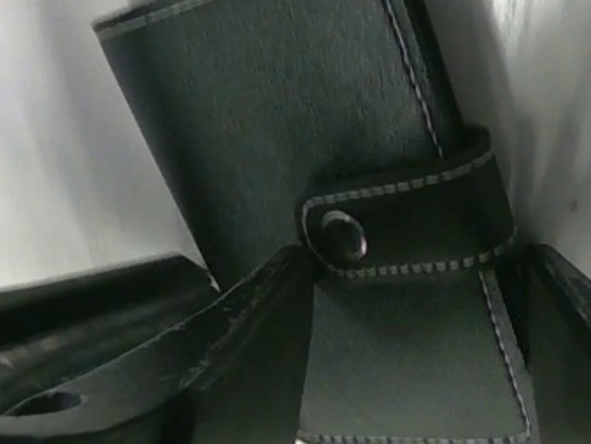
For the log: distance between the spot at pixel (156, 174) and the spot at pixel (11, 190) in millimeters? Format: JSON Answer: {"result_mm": 67}
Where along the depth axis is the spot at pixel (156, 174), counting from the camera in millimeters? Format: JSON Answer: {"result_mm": 203}
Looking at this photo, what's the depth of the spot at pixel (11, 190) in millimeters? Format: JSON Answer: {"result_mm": 248}
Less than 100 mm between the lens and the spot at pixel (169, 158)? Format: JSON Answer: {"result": false}
